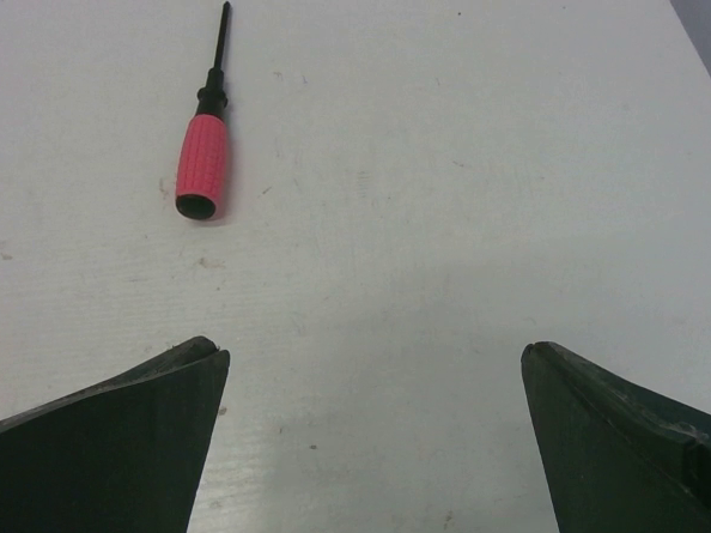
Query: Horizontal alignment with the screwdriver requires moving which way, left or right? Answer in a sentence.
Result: The answer is left.
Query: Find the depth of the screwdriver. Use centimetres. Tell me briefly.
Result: Around 25.7 cm.
